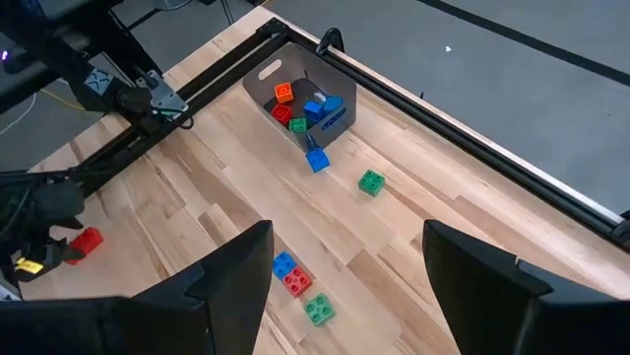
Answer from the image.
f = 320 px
The depth gap between the point at (571, 247) and the farther point at (509, 25) is 1348 millimetres.
The depth gap between the point at (354, 183) and the farther point at (84, 142) is 178 millimetres.
The depth gap between the point at (417, 303) and the farther point at (301, 153) is 156 millimetres.
Between the point at (417, 303) and the point at (571, 247), the distance is 225 millimetres.
The camera sees the point at (264, 260) at a depth of 92 millimetres.
The Euclidean distance from the point at (264, 260) to the point at (509, 25) measures 2193 millimetres.
